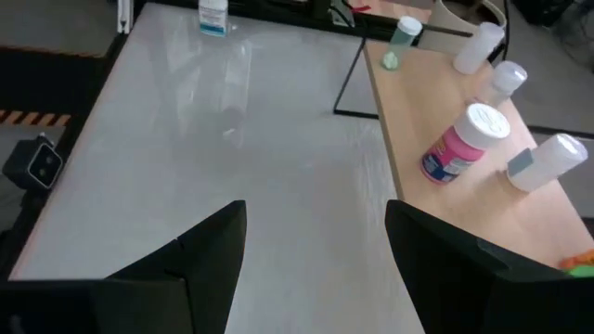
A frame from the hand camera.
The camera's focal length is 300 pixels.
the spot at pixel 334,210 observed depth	429 millimeters
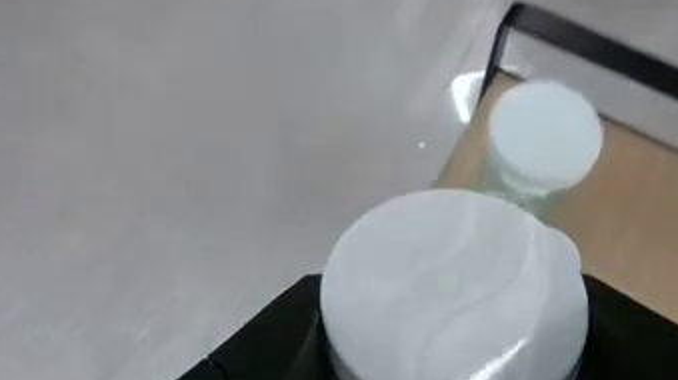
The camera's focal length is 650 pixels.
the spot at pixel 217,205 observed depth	375 millimeters
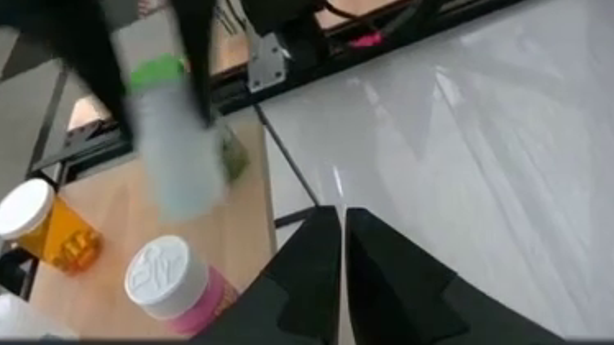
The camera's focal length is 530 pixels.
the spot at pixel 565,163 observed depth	470 millimeters
